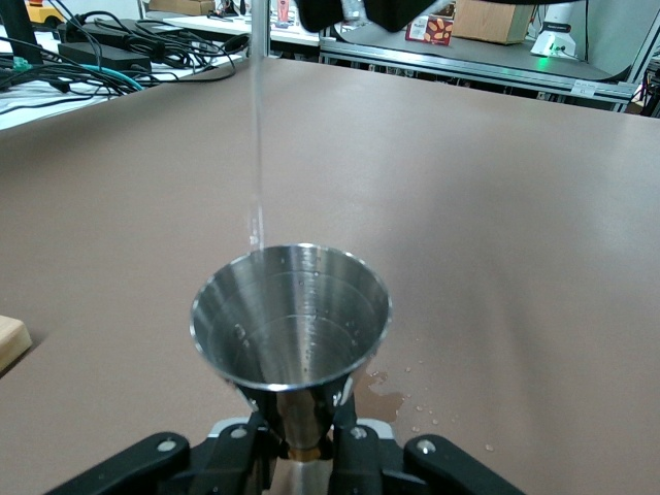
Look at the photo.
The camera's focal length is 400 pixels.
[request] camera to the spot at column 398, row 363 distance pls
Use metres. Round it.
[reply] 0.24 m
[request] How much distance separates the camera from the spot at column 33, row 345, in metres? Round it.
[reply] 0.22 m
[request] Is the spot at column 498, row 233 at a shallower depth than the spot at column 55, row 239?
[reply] no
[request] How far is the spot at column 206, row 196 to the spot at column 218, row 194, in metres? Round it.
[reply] 0.01 m
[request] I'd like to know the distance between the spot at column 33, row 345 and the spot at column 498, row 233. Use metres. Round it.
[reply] 0.38 m
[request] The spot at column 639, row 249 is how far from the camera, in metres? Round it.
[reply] 0.39 m
